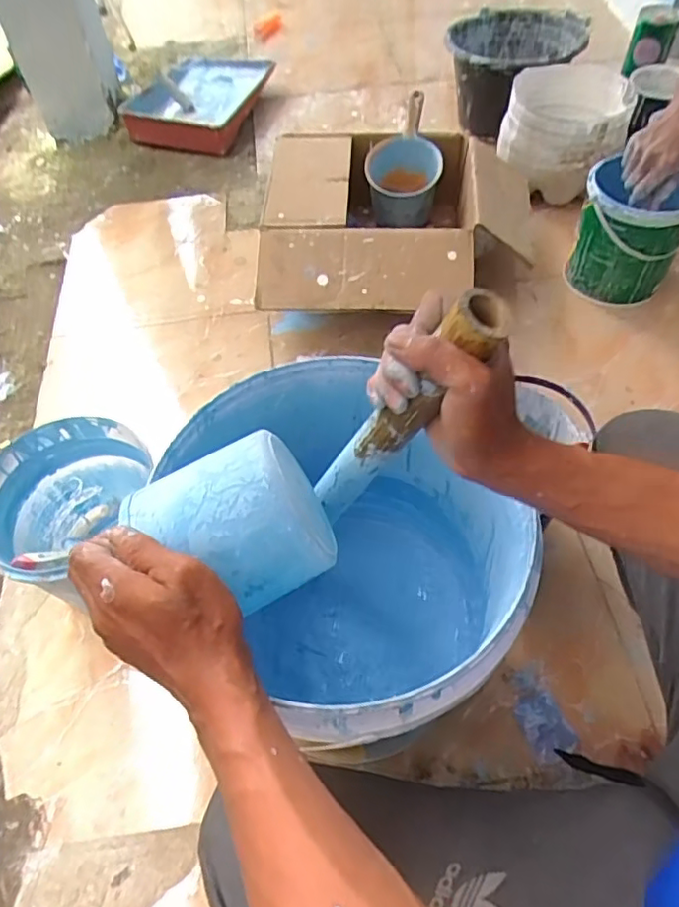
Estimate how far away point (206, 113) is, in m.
1.470
